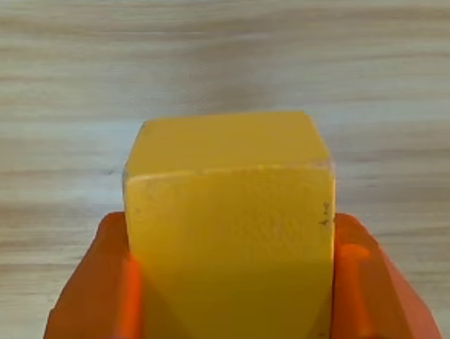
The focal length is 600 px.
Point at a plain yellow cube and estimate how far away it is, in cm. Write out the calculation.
Position in the image: (228, 192)
Edge pixels: (129, 238), (332, 228)
Span in the image = sqrt((332 - 129)^2 + (238 - 228)^2) = 203 px
Actual span: about 4.0 cm
Depth = focal length * actual span / span in the image = 600 * 4.0 / 203 = 11.8 cm
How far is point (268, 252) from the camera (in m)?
0.120
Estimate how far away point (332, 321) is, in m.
0.126
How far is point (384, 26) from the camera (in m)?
0.260
